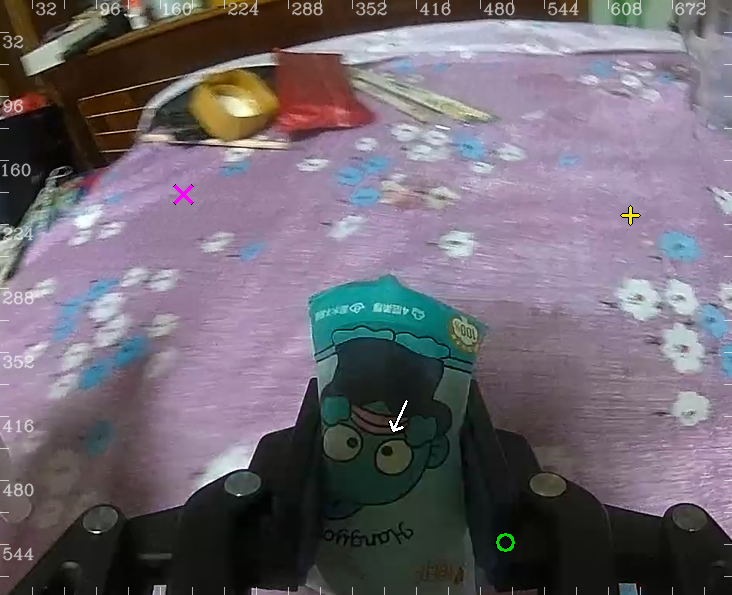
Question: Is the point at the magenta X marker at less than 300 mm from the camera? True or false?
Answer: False.

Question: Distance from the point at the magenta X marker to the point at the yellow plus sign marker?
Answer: 335 mm.

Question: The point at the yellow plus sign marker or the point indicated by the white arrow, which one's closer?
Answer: The point indicated by the white arrow.

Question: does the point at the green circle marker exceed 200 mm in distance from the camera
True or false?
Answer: False.

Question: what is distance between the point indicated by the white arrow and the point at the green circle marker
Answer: 34 mm.

